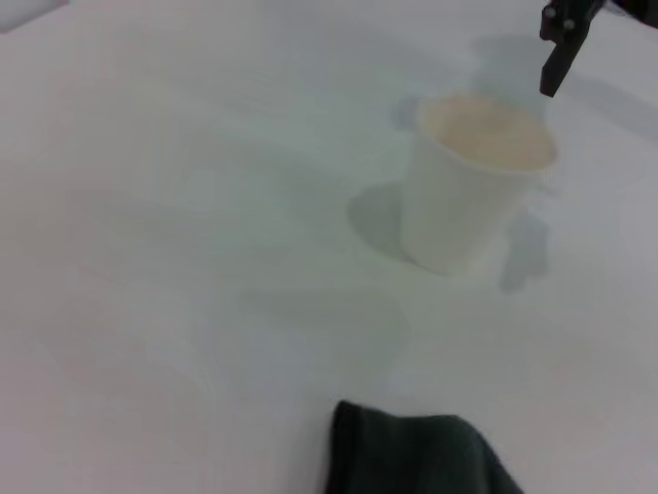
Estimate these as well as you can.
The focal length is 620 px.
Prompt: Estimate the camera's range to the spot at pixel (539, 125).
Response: 32.8 centimeters

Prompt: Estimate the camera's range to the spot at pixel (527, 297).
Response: 35.5 centimeters

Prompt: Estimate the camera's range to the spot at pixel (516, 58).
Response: 57.4 centimeters

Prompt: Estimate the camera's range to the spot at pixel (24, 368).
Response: 26.9 centimeters

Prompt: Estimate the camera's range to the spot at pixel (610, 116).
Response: 52.6 centimeters

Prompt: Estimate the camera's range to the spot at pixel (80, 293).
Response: 30.1 centimeters

